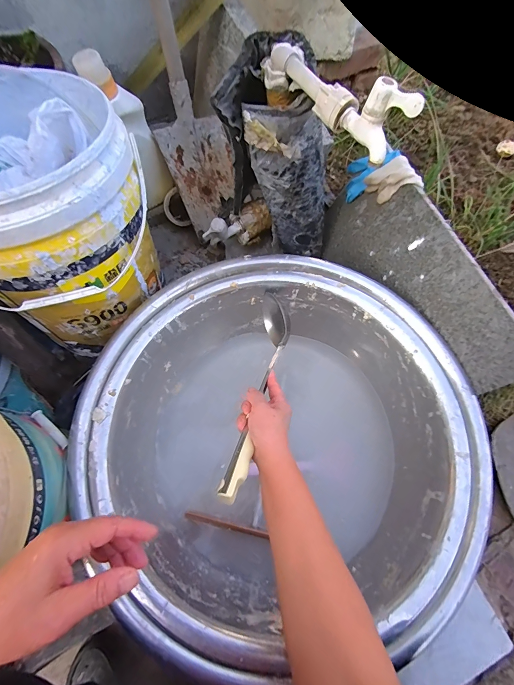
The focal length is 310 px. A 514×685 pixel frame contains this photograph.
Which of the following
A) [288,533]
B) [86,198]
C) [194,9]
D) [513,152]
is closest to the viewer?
[288,533]

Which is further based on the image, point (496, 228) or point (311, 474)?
point (496, 228)

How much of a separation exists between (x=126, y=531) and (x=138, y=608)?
229mm

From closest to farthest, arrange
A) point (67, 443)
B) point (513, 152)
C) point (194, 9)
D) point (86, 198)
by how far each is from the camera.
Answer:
point (86, 198)
point (67, 443)
point (194, 9)
point (513, 152)

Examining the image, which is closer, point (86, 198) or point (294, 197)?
point (86, 198)

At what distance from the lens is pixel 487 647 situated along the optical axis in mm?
519

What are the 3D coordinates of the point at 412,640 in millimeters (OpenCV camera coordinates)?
(188, 360, 375)

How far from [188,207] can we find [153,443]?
1.774 ft

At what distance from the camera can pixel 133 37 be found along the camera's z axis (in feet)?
2.75

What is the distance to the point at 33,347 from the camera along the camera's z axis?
1.957 ft

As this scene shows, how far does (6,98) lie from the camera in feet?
1.53

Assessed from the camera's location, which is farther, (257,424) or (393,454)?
(393,454)

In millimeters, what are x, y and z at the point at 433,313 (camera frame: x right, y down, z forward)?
(306, -50, 538)

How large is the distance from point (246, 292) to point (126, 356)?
0.792 feet

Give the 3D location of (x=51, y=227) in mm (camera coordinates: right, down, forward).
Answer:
(-244, -137, 369)

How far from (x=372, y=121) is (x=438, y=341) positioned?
1.131 ft

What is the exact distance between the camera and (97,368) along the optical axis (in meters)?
0.51

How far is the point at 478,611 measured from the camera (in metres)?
0.53

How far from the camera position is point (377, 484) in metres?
0.56

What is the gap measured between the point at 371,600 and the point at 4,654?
40.9cm

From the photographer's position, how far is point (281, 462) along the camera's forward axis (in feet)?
1.18

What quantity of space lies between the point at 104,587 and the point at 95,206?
1.302 ft

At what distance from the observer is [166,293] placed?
22.02 inches
